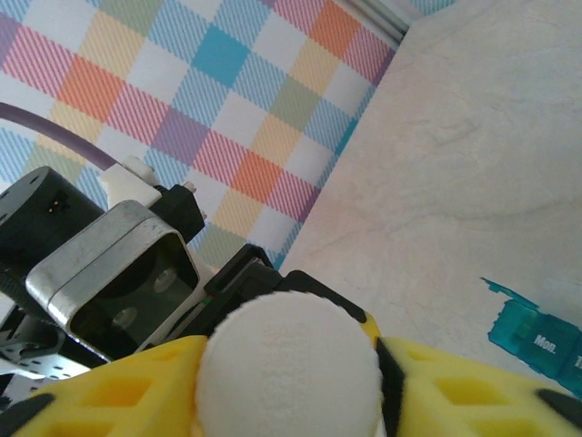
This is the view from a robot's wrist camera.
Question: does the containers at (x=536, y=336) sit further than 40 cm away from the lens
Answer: No.

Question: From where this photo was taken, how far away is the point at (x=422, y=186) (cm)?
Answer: Around 47.4 cm.

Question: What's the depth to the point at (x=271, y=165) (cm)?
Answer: Around 77.3 cm.

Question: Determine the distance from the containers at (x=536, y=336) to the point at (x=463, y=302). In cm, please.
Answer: Around 9.0 cm.

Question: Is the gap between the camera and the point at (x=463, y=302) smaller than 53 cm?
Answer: Yes.

